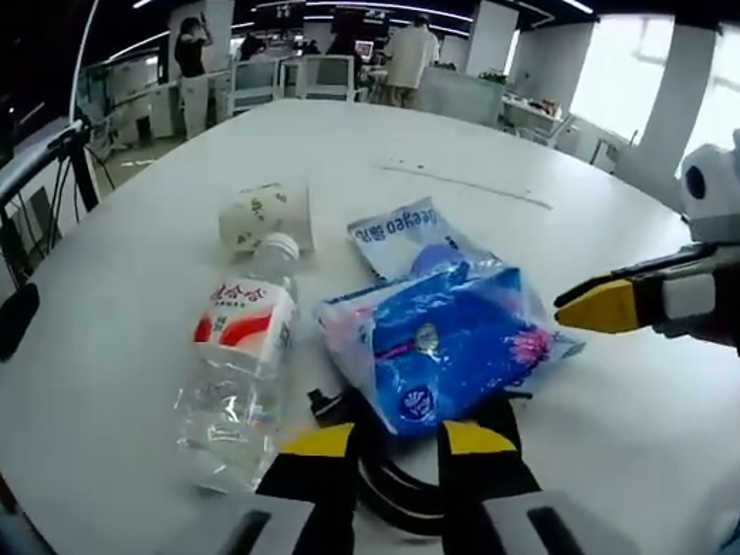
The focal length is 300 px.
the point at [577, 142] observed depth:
2471 millimetres
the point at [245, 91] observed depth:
2248 millimetres
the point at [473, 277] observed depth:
204 millimetres
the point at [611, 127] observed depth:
2294 millimetres
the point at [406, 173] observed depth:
435 millimetres
